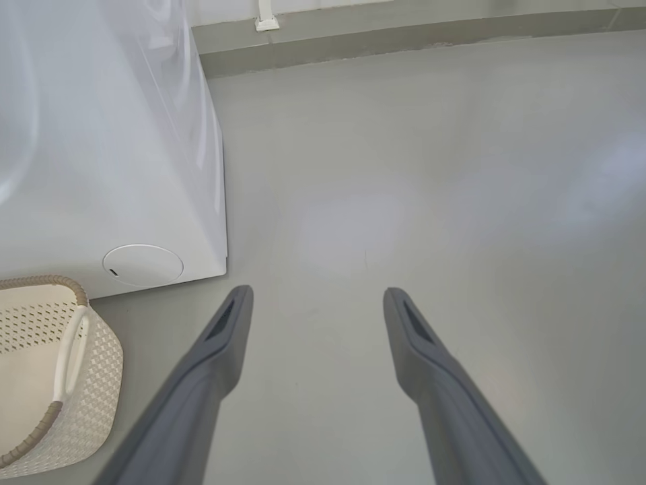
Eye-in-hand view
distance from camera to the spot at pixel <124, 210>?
roughly 381 millimeters

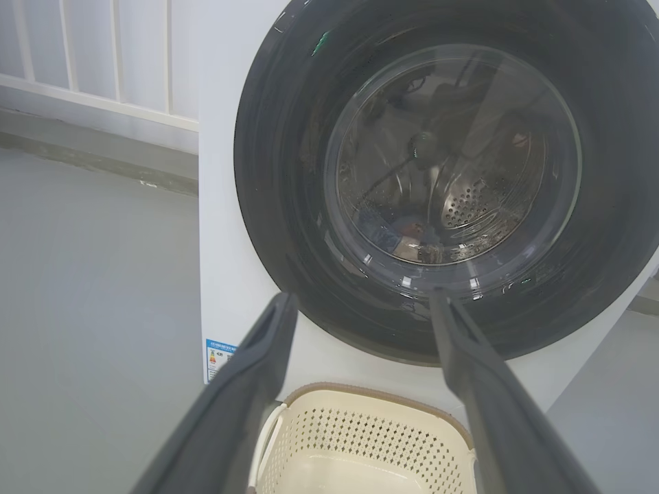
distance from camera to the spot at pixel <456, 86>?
roughly 343 millimeters

